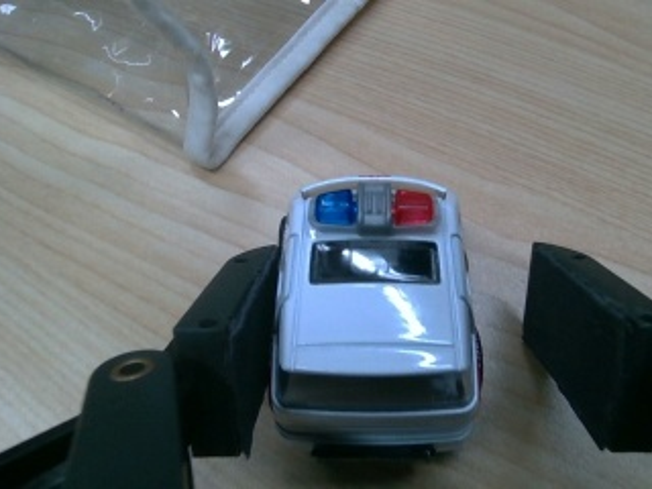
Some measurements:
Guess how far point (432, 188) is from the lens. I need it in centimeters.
About 8.7 centimeters
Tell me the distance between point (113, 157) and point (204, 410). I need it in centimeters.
About 10.5 centimeters
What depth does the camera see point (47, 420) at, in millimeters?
About 104 millimeters
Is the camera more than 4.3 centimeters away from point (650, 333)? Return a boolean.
True
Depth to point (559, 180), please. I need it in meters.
About 0.126 meters
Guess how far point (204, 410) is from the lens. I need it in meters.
About 0.067 meters
